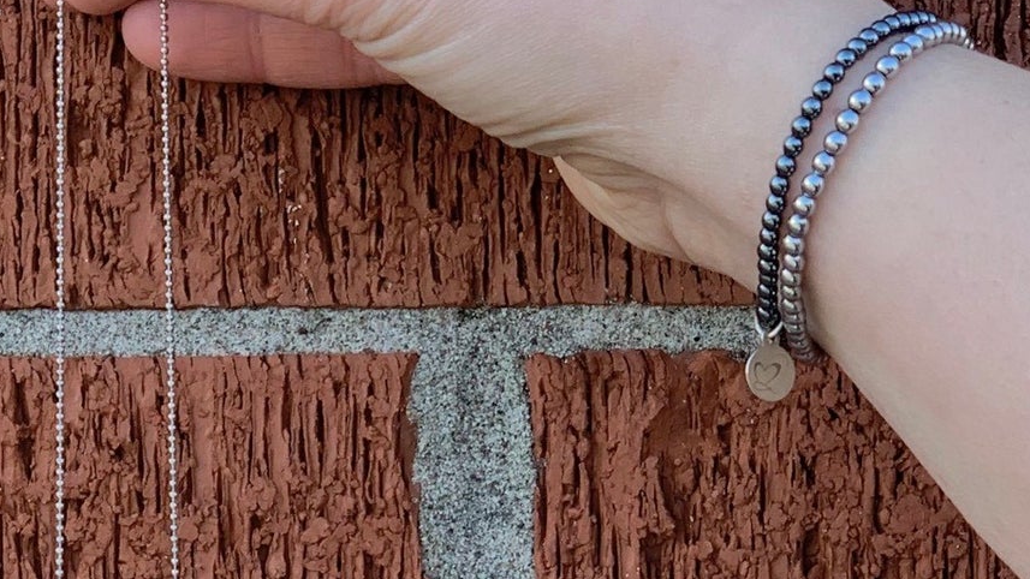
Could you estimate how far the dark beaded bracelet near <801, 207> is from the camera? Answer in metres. 0.397 metres
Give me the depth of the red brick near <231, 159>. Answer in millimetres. 449 millimetres
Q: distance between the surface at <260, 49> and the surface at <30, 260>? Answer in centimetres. 5.1 centimetres
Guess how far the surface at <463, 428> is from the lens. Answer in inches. 17.7 inches
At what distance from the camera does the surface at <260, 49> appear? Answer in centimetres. 44.1 centimetres
